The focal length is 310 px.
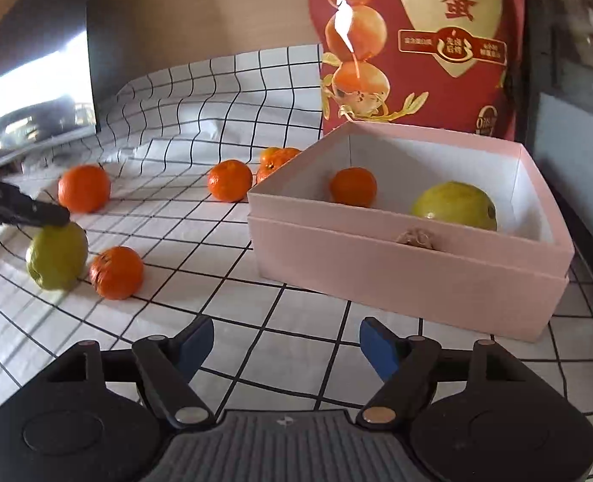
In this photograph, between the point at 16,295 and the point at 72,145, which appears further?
the point at 72,145

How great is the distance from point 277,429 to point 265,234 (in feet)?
0.527

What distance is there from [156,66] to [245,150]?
28.3cm

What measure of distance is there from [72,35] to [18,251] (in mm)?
380

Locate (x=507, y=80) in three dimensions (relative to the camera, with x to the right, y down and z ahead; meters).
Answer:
(0.222, -0.168, 0.247)

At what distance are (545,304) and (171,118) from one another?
55.5 cm

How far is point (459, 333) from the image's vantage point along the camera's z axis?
16.8cm

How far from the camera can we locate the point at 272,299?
0.701 feet

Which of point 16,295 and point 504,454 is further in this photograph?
point 16,295

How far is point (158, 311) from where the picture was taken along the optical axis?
211mm

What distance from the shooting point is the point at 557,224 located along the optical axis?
0.485ft

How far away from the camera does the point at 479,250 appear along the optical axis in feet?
0.466

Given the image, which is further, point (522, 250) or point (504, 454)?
point (522, 250)

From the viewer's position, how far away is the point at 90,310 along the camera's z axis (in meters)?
0.215

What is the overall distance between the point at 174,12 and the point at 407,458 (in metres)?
0.639

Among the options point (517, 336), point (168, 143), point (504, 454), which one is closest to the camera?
point (504, 454)

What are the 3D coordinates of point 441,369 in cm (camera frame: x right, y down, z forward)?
(4.3, 3.8, 8.2)

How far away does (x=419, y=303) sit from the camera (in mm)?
177

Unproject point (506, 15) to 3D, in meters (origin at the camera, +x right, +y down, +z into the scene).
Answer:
(0.219, -0.233, 0.210)

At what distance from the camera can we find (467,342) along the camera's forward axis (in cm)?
16.1

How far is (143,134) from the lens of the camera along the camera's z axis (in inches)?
20.18

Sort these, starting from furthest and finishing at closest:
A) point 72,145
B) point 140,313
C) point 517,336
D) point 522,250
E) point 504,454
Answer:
1. point 72,145
2. point 140,313
3. point 517,336
4. point 522,250
5. point 504,454

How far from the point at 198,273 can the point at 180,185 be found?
209 millimetres
